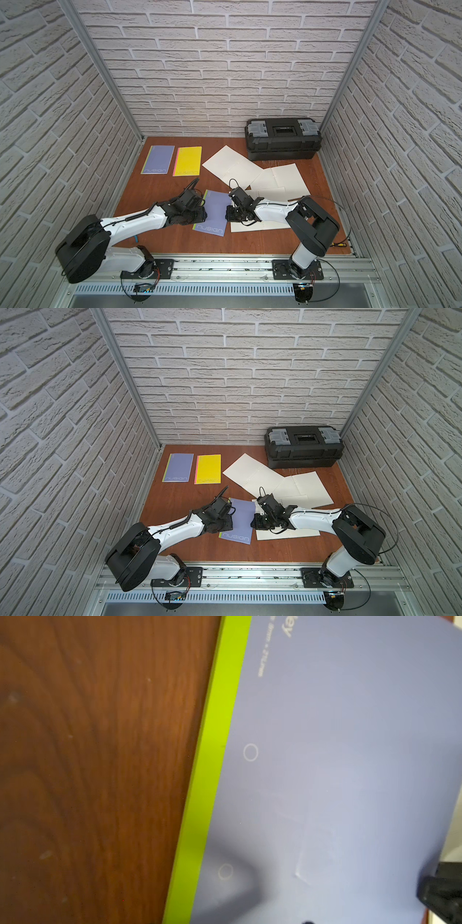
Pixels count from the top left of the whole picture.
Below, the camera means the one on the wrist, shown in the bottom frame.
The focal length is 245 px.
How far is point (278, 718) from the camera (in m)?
0.104
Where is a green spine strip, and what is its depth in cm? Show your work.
Location: (209, 763)
Edge pixels: (189, 782), (217, 788)
Apparent size = sqrt((217 - 189)**2 + (788 - 782)**2) = 29 px
Real size ~ 1.1 cm
Depth = focal length * real size / apparent size = 245 * 1.1 / 29 = 9.3 cm
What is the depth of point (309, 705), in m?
0.107
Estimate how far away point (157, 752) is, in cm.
9.3
